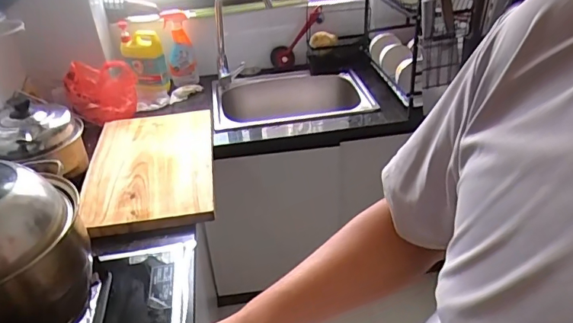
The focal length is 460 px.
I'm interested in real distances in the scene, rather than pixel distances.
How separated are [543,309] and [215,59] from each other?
1.67m

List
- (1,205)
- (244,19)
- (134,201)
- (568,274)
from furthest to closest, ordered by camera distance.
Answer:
(244,19) > (134,201) > (1,205) > (568,274)

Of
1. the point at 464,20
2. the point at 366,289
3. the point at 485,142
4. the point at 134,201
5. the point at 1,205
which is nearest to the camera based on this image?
the point at 485,142

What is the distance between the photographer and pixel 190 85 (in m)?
1.70

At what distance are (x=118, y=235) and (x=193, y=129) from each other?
0.46 meters

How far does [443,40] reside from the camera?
1.28 meters

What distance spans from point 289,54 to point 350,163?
21.40 inches

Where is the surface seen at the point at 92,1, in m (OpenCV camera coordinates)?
(-0.601, -0.495, 1.429)

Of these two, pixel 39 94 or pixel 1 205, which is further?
pixel 39 94

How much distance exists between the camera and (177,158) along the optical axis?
1244 mm

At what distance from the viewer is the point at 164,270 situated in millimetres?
930

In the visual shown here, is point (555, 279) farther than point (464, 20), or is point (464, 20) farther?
point (464, 20)

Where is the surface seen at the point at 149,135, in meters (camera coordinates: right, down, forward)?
(-0.401, -0.075, 1.351)

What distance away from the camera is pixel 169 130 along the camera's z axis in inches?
54.60

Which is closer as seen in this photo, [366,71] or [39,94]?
[39,94]

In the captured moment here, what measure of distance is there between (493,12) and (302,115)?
2.017 feet

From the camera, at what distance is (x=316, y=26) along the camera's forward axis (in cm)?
178.1

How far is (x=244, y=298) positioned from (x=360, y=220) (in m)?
1.44

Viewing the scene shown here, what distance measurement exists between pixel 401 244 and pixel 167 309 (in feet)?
1.75

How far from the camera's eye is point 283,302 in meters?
0.45

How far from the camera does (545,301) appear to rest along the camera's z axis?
23.1 centimetres

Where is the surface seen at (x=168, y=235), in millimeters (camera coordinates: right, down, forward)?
(-274, 172, 1067)

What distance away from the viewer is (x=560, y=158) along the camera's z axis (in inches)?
9.35
